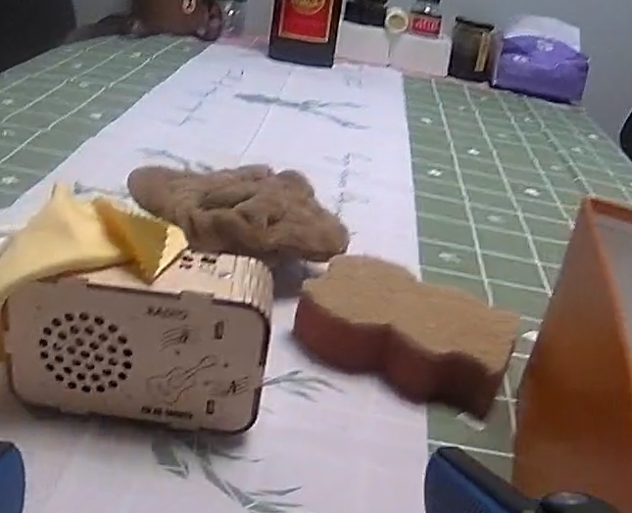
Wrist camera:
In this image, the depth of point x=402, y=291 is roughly 0.416m.
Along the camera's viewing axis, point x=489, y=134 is 0.870m out.
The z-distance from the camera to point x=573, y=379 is 0.276m.
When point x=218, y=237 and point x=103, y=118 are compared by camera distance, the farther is point x=103, y=118.
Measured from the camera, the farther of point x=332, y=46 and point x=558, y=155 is point x=332, y=46.
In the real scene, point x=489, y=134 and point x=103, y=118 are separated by 0.453m, point to point.
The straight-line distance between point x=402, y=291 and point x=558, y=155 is 0.520m.
